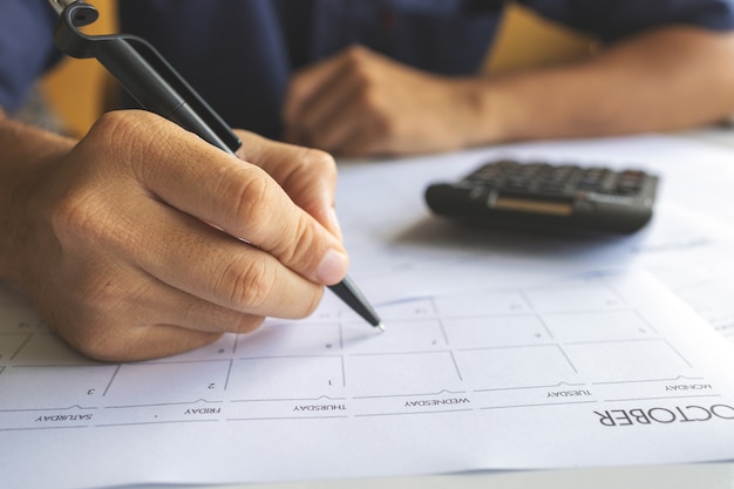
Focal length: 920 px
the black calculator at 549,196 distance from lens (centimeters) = 41.5
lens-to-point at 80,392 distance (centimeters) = 30.8
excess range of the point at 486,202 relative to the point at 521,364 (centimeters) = 9.8
